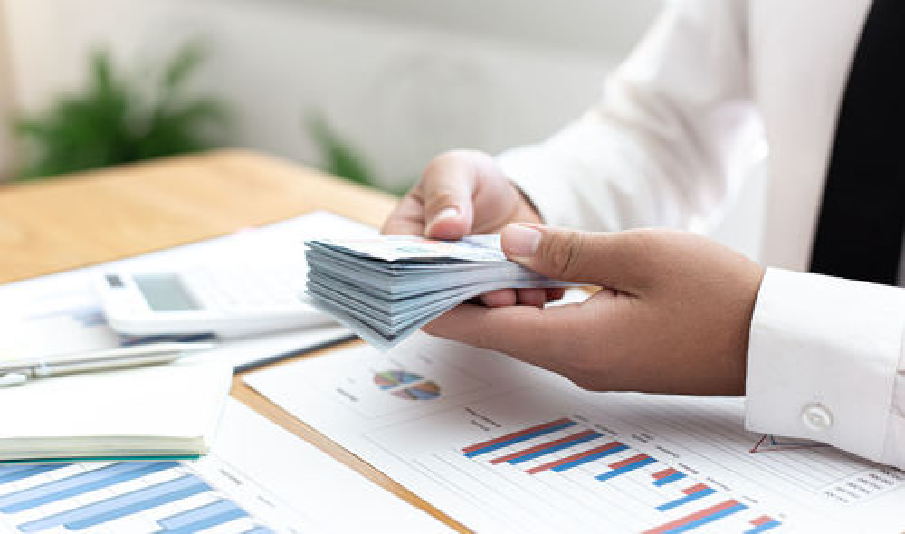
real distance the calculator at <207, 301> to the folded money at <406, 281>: 19.7 cm
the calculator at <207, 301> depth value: 89.4 cm
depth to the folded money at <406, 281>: 74.3 cm
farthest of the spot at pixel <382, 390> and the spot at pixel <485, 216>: the spot at pixel <485, 216>
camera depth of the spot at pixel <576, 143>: 111.6 cm
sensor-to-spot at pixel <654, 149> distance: 114.3 cm
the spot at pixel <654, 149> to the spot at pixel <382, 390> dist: 41.8 cm
